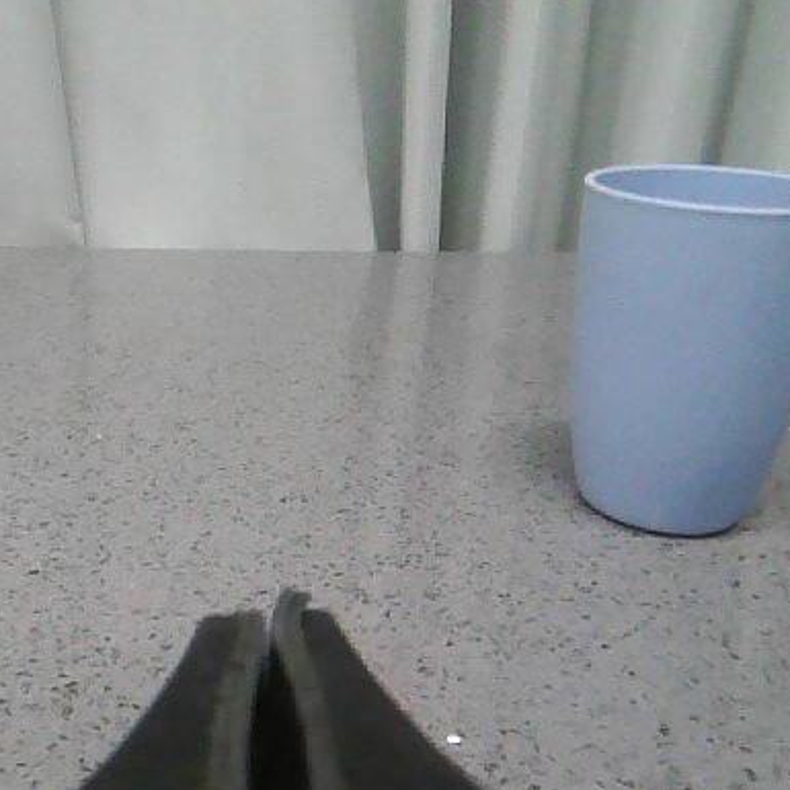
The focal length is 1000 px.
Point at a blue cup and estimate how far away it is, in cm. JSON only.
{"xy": [708, 343], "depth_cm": 28.6}
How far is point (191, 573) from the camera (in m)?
0.297
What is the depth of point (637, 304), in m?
0.292
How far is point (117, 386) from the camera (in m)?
0.438
